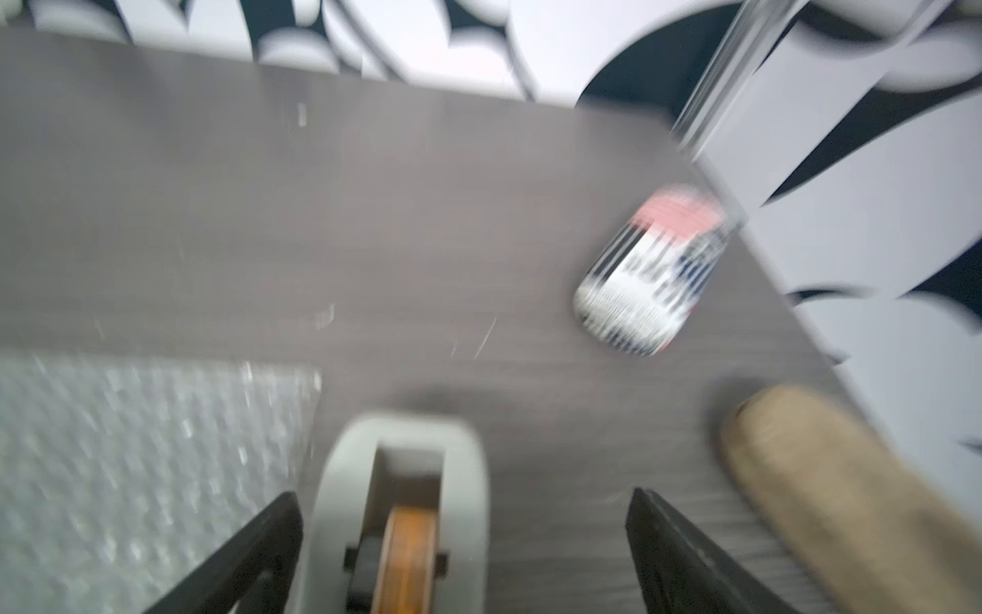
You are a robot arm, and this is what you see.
Does the extended centerline of the gripper come within 2 cm of the white tape dispenser? Answer yes or no.
Answer: No.
how much left or right till im lined up with the striped printed can
Answer: About 9.3 cm right, I think.
How far should the fingers shift up or down, in the wrist frame, to be in line with the striped printed can?
Answer: Go 2.0 cm up.
How far is it from the fingertips to the bubble wrap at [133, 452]?
Answer: roughly 14.5 cm
how far ahead of the gripper tips is the white tape dispenser along its axis
Answer: 0.8 cm or so.
